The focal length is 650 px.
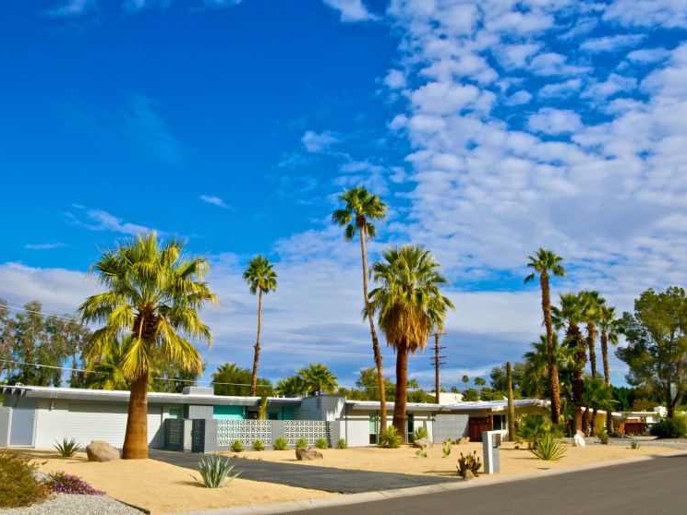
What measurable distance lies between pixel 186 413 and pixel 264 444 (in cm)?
545

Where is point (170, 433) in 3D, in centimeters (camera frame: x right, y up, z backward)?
(-929, -943, -3458)

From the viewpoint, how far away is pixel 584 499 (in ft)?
44.1

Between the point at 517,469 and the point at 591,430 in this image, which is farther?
the point at 591,430

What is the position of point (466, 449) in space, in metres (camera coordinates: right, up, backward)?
(6.44, -10.08, -34.15)

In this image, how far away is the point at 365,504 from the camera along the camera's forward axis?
13.4 meters

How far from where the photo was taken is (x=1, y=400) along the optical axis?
46.9m

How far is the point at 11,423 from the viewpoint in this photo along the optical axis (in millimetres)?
31803

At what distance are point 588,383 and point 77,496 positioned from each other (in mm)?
41432

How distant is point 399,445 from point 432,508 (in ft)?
76.0

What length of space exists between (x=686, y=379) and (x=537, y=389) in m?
17.0

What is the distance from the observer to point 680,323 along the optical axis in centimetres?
6108

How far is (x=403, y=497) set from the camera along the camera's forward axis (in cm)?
1473

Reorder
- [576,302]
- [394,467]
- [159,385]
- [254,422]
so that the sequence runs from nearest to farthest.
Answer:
[394,467] → [254,422] → [576,302] → [159,385]

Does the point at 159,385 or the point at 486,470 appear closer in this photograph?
the point at 486,470

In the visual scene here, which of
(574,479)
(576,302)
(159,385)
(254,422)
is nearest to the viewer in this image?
(574,479)

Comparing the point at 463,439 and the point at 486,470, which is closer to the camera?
the point at 486,470

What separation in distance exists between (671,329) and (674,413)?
7.55 m

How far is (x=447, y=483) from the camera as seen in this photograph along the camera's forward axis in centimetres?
1728

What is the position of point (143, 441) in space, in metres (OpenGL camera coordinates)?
(-6.81, -6.27, -21.94)

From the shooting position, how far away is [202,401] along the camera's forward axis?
36400 millimetres

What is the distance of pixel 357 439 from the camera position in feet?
134

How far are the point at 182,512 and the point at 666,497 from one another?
9.81 meters
